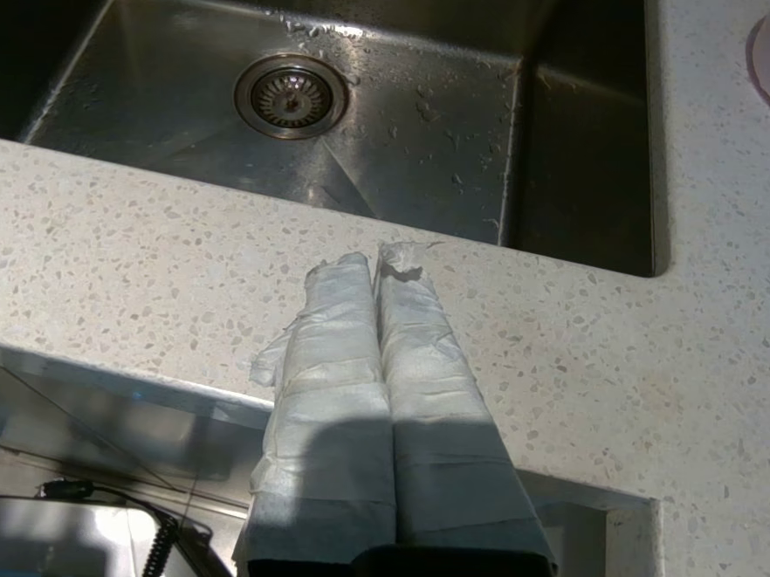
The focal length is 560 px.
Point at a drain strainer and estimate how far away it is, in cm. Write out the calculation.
Position in the image: (292, 96)
Edge pixels: (235, 96), (346, 96)
Size in pixels = 346 − 235 = 111 px
Real size ≈ 11.8 cm
Depth = focal length × real size / size in pixels = 560 × 11.8 / 111 = 59.5 cm
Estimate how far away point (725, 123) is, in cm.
29.4
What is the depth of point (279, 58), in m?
0.621
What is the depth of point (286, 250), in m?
0.245
